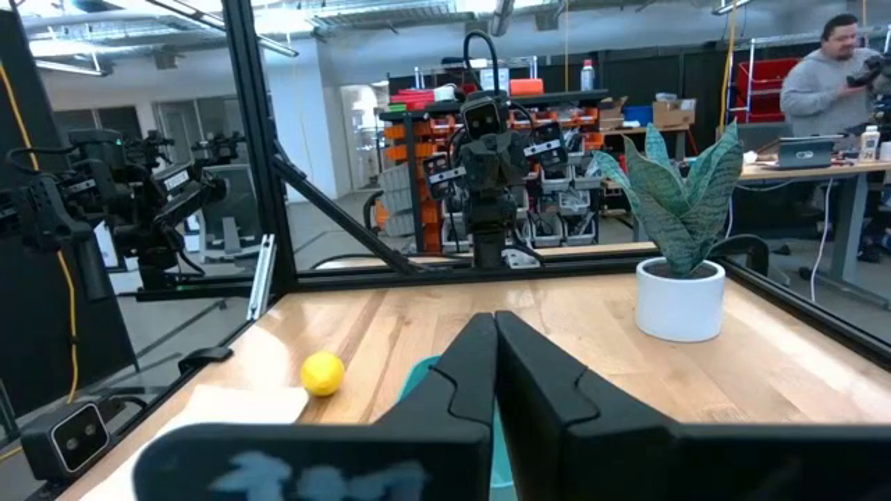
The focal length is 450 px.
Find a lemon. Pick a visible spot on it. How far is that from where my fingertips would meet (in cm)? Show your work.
Where the fingertips would meet: pixel (491, 329), depth ≈ 10.9 cm
Lemon: pixel (323, 366), depth ≈ 45.4 cm
Ahead = object depth − fingertip depth = 45.4 − 10.9 = 34.5 cm
Right of the fingertips ≈ -13.5 cm
Down from the fingertips ≈ 9.7 cm
Distance = √(ahead² + right² + down²) = √(34.5² + (-13.5)² + 9.7²) = 38.3 cm
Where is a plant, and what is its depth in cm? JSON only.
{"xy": [678, 206], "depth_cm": 47.3}
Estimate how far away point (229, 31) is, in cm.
68.4
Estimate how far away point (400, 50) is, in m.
5.039
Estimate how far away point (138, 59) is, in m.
4.777
